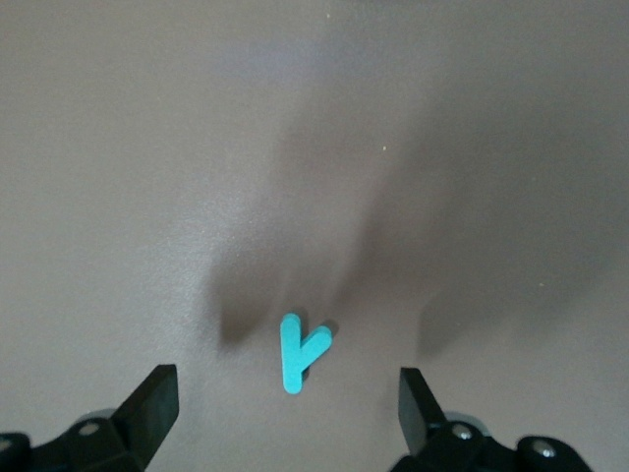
i need the depth for the spot at (167, 300)
Answer:
176 millimeters
i need the depth for the spot at (187, 258)
Answer:
172 millimeters
i need the depth for the spot at (504, 250)
Answer:
163 millimeters
i need the depth for the spot at (520, 409)
Answer:
171 millimeters
